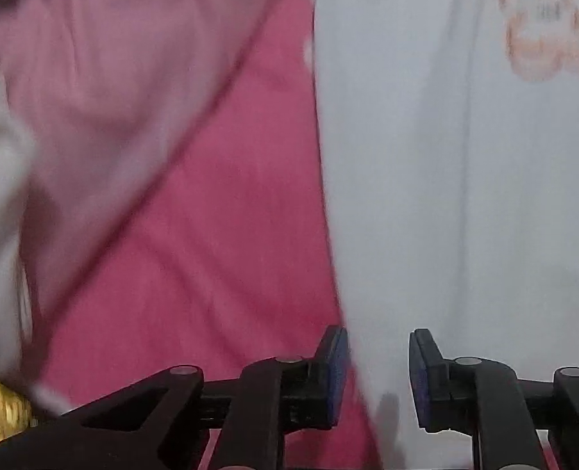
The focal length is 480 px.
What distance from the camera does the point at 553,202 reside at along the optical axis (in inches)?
10.39

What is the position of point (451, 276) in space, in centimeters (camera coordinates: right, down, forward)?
(8.3, 2.2, 23.6)

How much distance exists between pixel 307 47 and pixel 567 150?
201 millimetres

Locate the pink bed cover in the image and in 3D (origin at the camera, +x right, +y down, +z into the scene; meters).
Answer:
[222, 240], at (-0.034, 0.003, 0.239)

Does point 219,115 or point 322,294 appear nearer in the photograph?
point 322,294

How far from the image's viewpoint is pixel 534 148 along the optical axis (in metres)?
0.289

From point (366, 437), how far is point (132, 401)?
0.437 ft

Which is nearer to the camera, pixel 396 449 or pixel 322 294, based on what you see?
pixel 396 449

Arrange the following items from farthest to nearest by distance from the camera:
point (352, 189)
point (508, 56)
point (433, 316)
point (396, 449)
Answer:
point (508, 56) → point (352, 189) → point (433, 316) → point (396, 449)

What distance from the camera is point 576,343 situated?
0.211 meters

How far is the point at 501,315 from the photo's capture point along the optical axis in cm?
22.4

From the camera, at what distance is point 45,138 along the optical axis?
0.201m

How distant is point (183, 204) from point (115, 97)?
0.068m

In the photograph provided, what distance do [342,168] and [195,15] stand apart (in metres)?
0.133

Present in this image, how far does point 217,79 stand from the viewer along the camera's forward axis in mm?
283

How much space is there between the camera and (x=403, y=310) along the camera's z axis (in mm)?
223

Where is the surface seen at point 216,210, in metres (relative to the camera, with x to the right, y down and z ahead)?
(-0.038, -0.013, 0.249)

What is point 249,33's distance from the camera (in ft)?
1.051

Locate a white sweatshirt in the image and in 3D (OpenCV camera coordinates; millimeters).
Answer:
(535, 163), at (159, -47, 282)
